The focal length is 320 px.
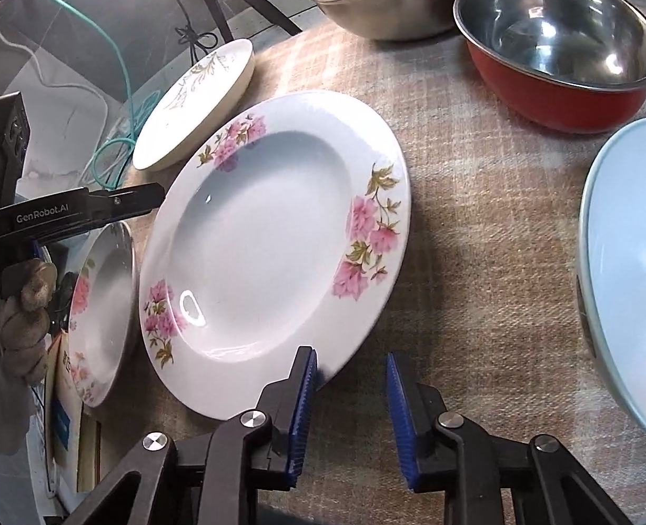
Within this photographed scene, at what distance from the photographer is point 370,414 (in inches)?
5.31

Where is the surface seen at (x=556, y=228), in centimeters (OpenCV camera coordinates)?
(10.4, -1.7, 11.8)

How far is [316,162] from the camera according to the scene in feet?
0.58

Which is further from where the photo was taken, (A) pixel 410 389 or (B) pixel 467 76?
(B) pixel 467 76

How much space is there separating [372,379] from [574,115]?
15.1cm

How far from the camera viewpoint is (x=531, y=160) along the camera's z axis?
0.13 metres

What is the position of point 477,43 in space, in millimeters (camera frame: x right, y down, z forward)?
(64, -96, 105)

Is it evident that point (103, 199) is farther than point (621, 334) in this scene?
Yes

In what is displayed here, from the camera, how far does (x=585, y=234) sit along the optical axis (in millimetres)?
65

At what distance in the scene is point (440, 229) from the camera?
0.15 m

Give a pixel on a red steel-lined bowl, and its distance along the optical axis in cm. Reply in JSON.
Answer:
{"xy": [556, 49], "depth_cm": 12.0}

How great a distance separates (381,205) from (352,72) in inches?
5.70

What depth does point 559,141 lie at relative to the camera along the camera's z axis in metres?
0.13

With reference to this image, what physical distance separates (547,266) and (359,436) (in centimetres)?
11.5

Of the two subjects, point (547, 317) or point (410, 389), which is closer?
point (410, 389)

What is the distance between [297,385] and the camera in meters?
0.09

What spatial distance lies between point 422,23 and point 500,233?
5.87 inches

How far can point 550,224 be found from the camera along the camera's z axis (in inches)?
4.73
